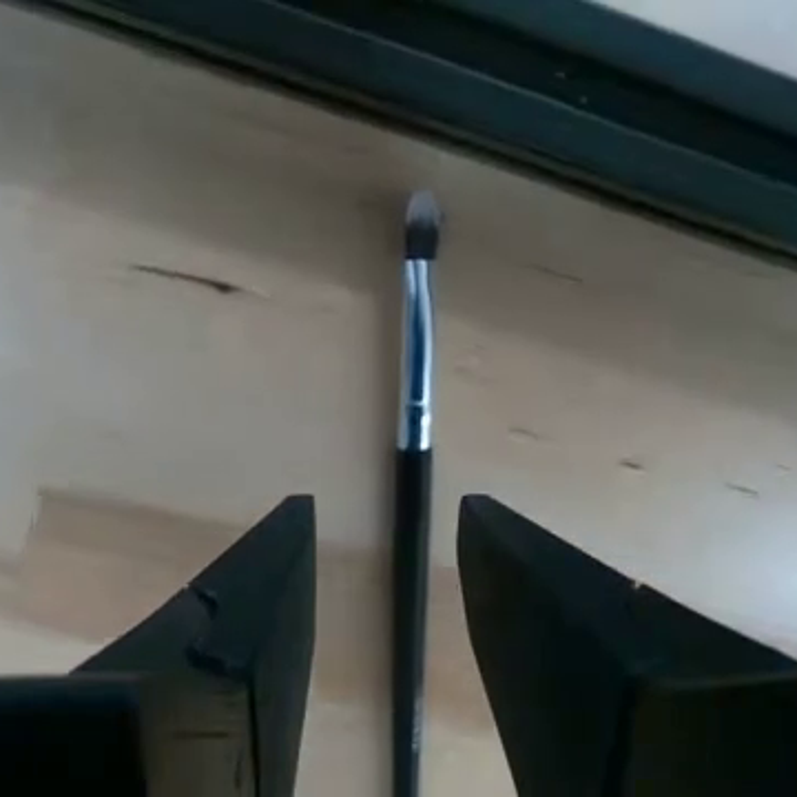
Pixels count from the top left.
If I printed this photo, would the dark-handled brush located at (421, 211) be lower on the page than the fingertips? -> No.
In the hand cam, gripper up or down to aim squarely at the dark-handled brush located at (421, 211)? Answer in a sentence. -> It's up.
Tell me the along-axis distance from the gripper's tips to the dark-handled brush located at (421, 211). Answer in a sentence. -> That'd be 0.014m.
